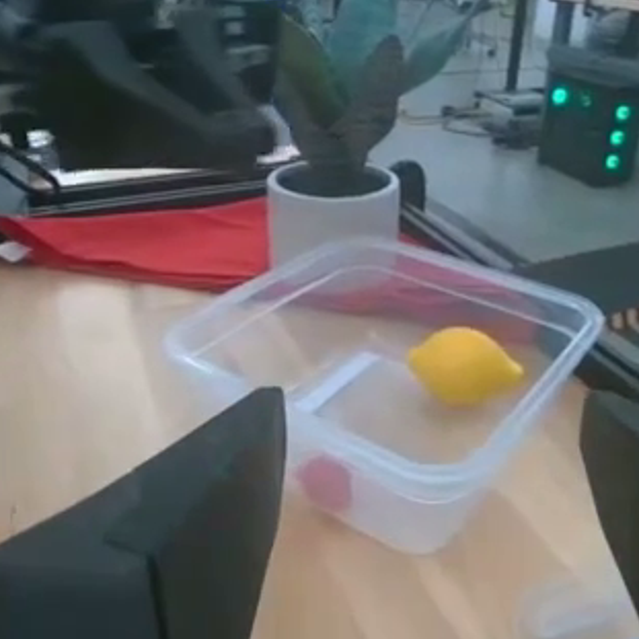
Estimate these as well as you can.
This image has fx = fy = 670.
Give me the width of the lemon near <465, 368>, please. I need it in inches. 1.7 in.
